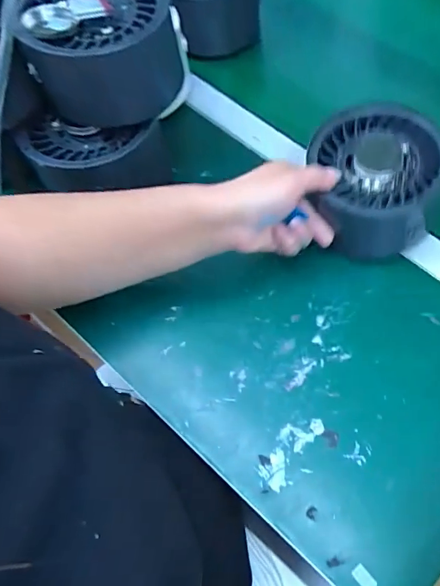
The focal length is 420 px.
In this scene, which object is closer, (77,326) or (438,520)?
(438,520)

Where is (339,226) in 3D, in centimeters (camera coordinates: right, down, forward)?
(12.5, -5.9, 44.1)

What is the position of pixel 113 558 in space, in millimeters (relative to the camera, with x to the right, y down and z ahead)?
(-58, 146, 216)

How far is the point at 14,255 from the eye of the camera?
0.413m

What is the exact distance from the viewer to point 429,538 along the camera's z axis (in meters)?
0.283

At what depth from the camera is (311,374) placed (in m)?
0.389

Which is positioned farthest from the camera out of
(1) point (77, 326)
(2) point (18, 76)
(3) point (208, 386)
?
(2) point (18, 76)

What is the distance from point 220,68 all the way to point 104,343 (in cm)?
45.1

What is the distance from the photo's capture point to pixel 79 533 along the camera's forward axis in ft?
0.706

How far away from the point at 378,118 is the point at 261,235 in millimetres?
179

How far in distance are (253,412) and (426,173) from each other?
11.04 inches

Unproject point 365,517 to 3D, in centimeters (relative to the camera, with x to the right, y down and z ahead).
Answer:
(12.1, 19.0, 30.5)

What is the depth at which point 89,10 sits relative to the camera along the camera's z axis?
1.580ft

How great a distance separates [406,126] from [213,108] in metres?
0.266

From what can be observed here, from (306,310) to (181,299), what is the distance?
12.8cm

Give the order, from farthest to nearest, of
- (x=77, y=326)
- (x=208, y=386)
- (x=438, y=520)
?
(x=77, y=326), (x=208, y=386), (x=438, y=520)

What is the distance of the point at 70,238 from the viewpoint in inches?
16.28

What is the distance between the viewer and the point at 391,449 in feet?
1.091

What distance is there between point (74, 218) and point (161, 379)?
0.153m

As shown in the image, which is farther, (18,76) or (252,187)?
(18,76)

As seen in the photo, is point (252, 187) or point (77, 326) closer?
point (252, 187)

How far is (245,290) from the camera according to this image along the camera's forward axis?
1.485 feet

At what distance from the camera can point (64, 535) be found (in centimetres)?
21.0
